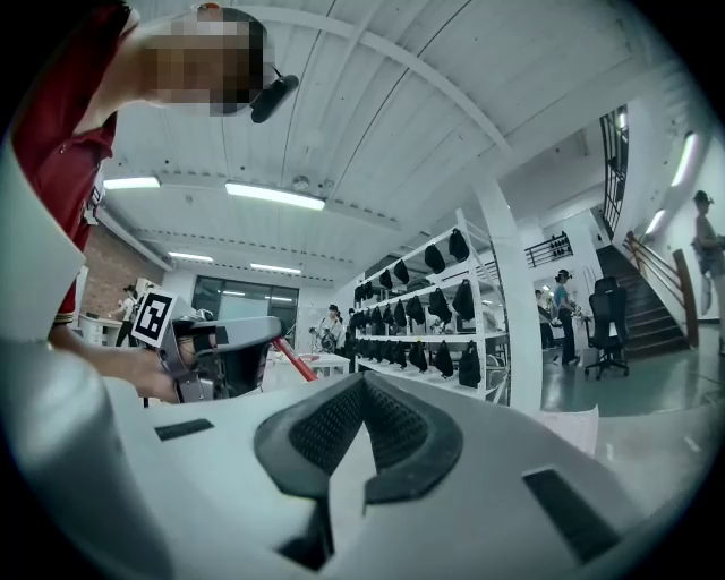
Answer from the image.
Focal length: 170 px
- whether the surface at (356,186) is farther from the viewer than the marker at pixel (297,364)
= yes
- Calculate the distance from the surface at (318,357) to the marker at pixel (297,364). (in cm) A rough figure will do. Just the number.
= 185
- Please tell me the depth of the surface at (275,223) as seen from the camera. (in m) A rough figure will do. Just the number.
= 2.79
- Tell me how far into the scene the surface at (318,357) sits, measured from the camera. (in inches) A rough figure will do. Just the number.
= 73
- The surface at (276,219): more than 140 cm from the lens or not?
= yes
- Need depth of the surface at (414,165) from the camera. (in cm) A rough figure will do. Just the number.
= 171
